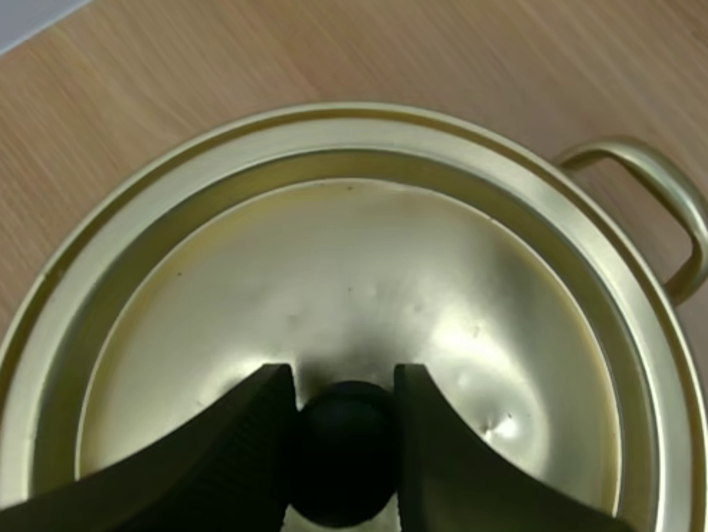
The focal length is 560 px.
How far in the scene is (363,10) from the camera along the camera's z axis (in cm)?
25.7

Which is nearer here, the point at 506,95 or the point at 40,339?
the point at 40,339

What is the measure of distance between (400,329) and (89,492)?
9.4cm

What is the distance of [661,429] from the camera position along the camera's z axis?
0.143m

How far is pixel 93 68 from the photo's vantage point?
0.263 m

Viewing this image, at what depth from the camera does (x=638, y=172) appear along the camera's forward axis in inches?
5.63

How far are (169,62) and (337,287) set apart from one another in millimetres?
165

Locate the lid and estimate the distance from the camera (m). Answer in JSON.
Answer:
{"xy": [366, 277], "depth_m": 0.155}

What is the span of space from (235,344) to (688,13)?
251mm

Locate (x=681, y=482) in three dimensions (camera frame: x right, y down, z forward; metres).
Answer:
(0.085, 0.057, 0.139)

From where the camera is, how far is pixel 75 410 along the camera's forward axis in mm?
153

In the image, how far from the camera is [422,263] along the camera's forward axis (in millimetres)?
154

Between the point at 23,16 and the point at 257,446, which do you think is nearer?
the point at 257,446

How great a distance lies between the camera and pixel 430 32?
252 millimetres

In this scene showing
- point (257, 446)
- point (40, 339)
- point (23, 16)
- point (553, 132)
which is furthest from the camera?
point (23, 16)

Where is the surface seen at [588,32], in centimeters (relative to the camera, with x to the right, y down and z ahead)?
(10.9, -10.9, 24.6)

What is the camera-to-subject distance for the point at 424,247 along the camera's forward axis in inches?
6.09
